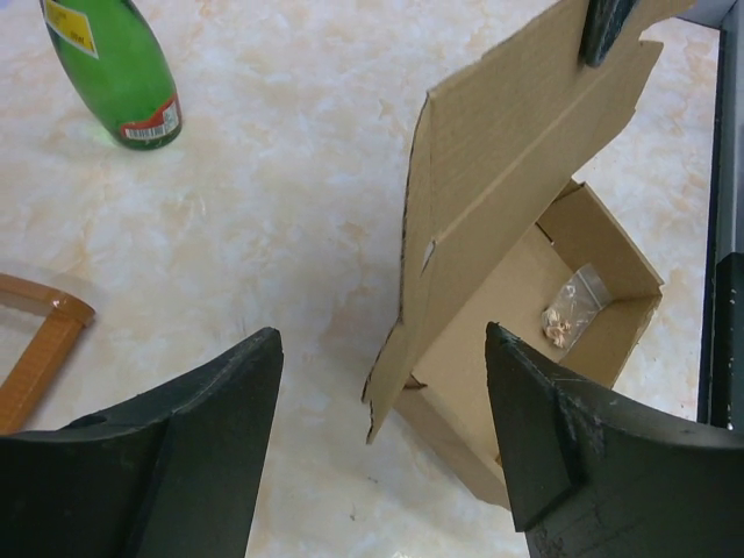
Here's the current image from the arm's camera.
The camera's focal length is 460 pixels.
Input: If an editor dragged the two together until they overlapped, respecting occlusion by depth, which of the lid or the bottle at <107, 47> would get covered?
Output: the bottle
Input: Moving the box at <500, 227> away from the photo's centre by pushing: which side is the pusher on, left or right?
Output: left
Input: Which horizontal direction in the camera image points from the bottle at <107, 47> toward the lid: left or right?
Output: right
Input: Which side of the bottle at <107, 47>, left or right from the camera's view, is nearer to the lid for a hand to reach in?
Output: right
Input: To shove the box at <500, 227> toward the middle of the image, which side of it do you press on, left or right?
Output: right
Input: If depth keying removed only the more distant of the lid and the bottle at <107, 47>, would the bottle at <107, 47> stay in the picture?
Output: no
